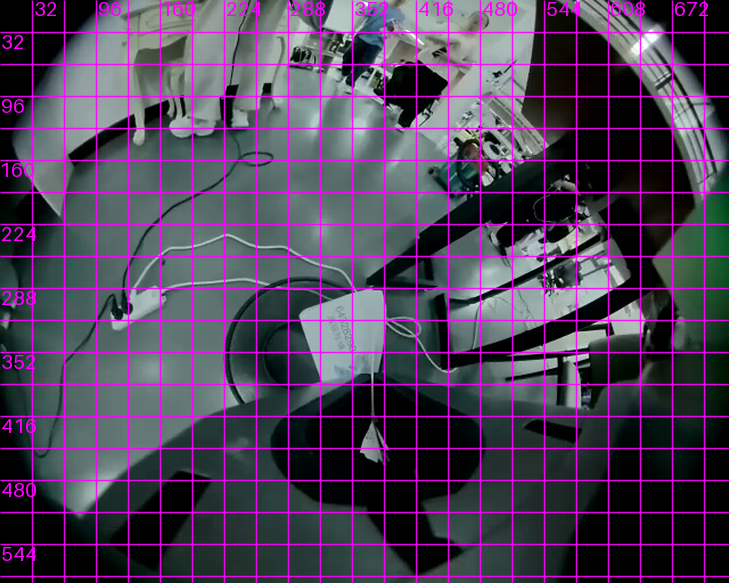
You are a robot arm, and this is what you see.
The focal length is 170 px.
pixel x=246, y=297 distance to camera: 442 mm
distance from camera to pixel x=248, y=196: 538 mm
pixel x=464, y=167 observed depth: 1150 mm
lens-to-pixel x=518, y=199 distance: 251 mm
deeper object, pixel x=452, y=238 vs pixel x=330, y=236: Pixel x=330, y=236
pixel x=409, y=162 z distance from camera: 1239 mm
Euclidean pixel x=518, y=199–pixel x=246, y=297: 706 mm
